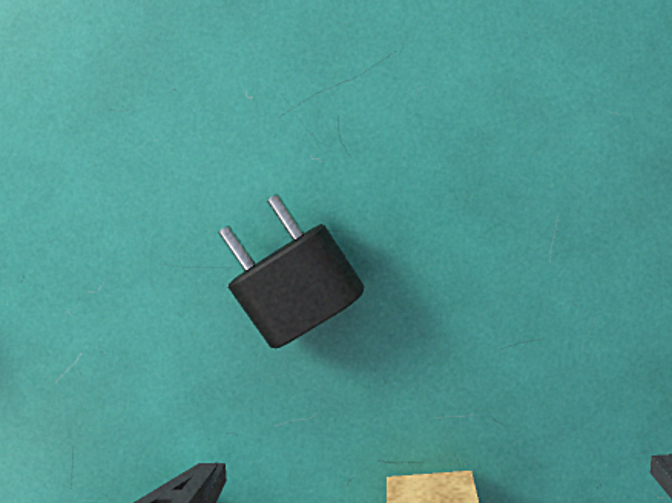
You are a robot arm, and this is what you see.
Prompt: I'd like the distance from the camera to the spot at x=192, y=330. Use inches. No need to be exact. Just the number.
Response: 9

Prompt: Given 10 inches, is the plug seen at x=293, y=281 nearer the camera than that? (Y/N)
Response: Y

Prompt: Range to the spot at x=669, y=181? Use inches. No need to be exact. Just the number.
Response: 8

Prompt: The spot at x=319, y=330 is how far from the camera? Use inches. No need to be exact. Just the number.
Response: 8

